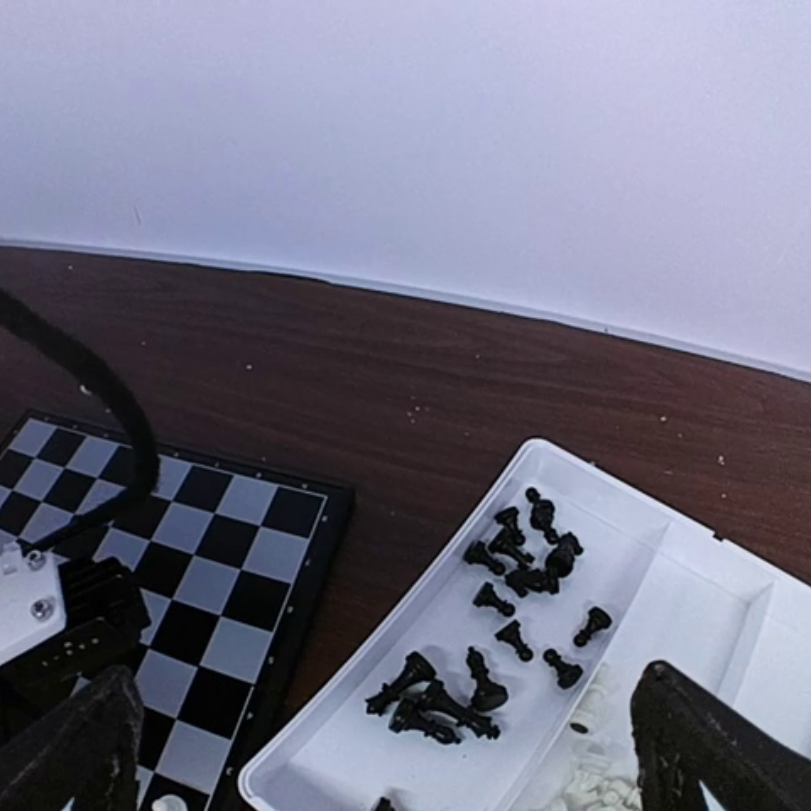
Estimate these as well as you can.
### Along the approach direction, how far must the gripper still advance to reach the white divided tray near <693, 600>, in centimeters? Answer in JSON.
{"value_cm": 17.1}

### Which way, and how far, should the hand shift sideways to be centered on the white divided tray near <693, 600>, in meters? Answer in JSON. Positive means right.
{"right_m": 0.194}

